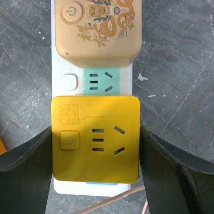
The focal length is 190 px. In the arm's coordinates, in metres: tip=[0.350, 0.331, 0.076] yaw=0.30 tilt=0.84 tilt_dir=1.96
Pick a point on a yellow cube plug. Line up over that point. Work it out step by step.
Yellow cube plug: at (102, 112)
Where the gripper would land: (96, 129)
Offset right in the image ≈ 0.007 m
Offset up in the image ≈ 0.015 m
Image right, in the arm's axes = (cos(yaw), sin(yaw)) = (cos(0.30), sin(0.30)) = (0.955, 0.296)
Image up, in the arm's axes = (-sin(yaw), cos(yaw)) = (-0.296, 0.955)
Move = offset right × image right + offset up × image up = 0.007 × (0.955, 0.296) + 0.015 × (-0.296, 0.955) = (0.002, 0.016) m
New position = tip + move = (0.350, 0.331) + (0.002, 0.016) = (0.352, 0.347) m
Length of the move = √(0.002² + 0.016²) = 0.016 m
Lined up before moving (within 0.02 m)? 0.016 < 0.02, so yes
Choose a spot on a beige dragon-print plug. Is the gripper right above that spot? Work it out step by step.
Beige dragon-print plug: at (98, 31)
Where the gripper would land: (96, 129)
Offset right in the image ≈ 0.004 m
Offset up in the image ≈ 0.066 m
Image right, in the arm's axes = (cos(yaw), sin(yaw)) = (cos(0.30), sin(0.30)) = (0.955, 0.296)
Image up, in the arm's axes = (-sin(yaw), cos(yaw)) = (-0.296, 0.955)
Move = offset right × image right + offset up × image up = 0.004 × (0.955, 0.296) + 0.066 × (-0.296, 0.955) = (-0.016, 0.064) m
New position = tip + move = (0.350, 0.331) + (-0.016, 0.064) = (0.334, 0.395) m
Length of the move = √((-0.016)² + 0.064²) = 0.066 m
Lined up (within 0.02 m)? 0.066 ≥ 0.02, so no
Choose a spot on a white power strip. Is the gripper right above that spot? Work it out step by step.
White power strip: at (64, 82)
Where the gripper would land: (96, 129)
Offset right in the image ≈ -0.034 m
Offset up in the image ≈ 0.039 m
Image right, in the arm's axes = (cos(yaw), sin(yaw)) = (cos(0.30), sin(0.30)) = (0.955, 0.296)
Image up, in the arm's axes = (-sin(yaw), cos(yaw)) = (-0.296, 0.955)
Move = offset right × image right + offset up × image up = -0.034 × (0.955, 0.296) + 0.039 × (-0.296, 0.955) = (-0.044, 0.027) m
New position = tip + move = (0.350, 0.331) + (-0.044, 0.027) = (0.306, 0.358) m
Length of the move = √((-0.044)² + 0.027²) = 0.052 m
Lined up (within 0.02 m)? 0.052 ≥ 0.02, so no
